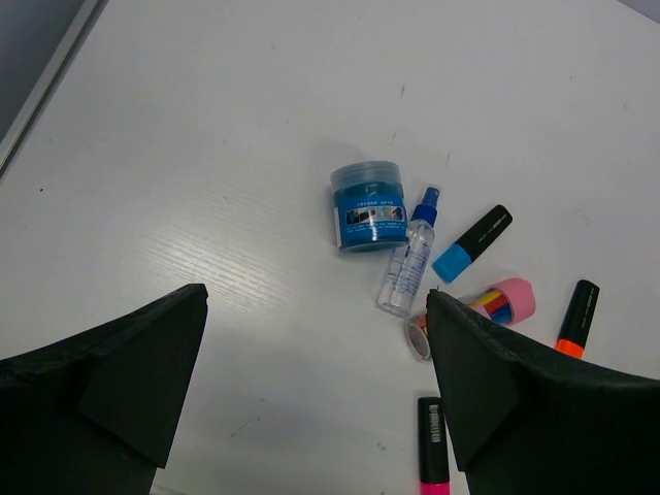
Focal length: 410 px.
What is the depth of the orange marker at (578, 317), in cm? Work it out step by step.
Real size ≈ 2.7 cm
Edges: (566, 314), (591, 322)
Apparent size = √((591 − 566)² + (322 − 314)²) = 26 px
Distance from the camera = focal length × real size ÷ apparent size = 410 × 2.7 ÷ 26 = 42.6 cm
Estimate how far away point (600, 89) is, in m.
0.488
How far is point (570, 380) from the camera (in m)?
0.065
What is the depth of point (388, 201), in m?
0.335
